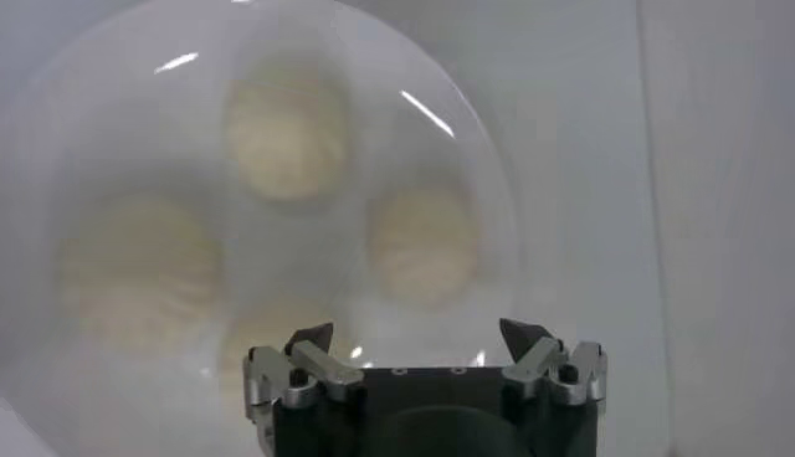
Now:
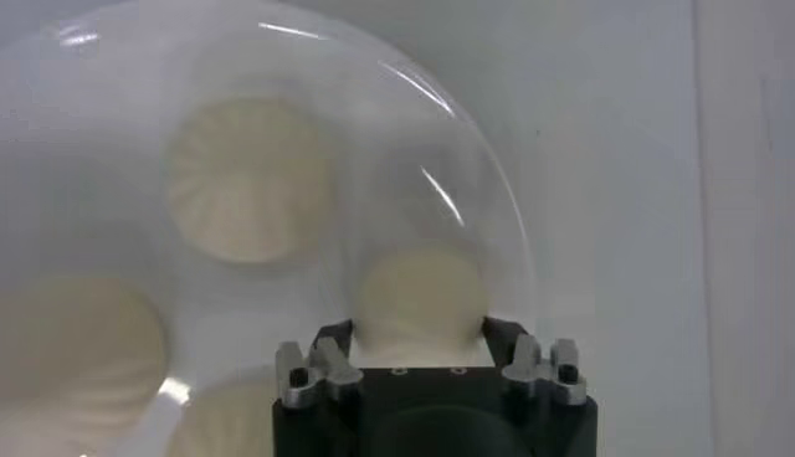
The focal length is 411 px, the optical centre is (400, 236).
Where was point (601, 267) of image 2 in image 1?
[570, 225]
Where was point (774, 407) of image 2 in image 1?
[717, 351]
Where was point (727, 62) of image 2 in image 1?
[667, 61]
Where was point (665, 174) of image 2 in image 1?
[620, 150]
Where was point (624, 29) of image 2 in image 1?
[583, 30]
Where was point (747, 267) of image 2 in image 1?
[691, 230]
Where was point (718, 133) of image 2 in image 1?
[662, 118]
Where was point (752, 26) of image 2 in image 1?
[685, 33]
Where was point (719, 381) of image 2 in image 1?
[672, 327]
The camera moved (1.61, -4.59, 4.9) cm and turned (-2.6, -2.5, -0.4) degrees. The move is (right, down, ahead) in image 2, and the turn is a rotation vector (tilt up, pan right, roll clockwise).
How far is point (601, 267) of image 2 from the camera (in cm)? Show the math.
In image 1: (570, 225)
Lens distortion: small
Without the rotation = (570, 225) rotated by (2.6, 2.5, 0.4) degrees = (592, 207)
Disparity in y = 207 − 267 = -60 px
Pixels from centre = 207 − 236 = -29 px
Depth = (focal length × move down − pixels from centre × move ahead) ÷ disparity = (411 × (-4.59) − (-29) × 4.9) ÷ (-60) = (-1886.49 − (-142.1)) ÷ (-60) = -1744.39 ÷ (-60) = 29.1 cm
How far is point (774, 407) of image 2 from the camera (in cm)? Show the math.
In image 1: (717, 351)
Lens distortion: small
Without the rotation = (717, 351) rotated by (2.6, 2.5, 0.4) degrees = (742, 337)
Disparity in y = 337 − 407 = -70 px
Pixels from centre = 337 − 236 = 101 px
Depth = (focal length × move down − pixels from centre × move ahead) ÷ disparity = (411 × (-4.59) − 101 × 4.9) ÷ (-70) = (-1886.49 − 494.9) ÷ (-70) = -2381.39 ÷ (-70) = 34.0 cm
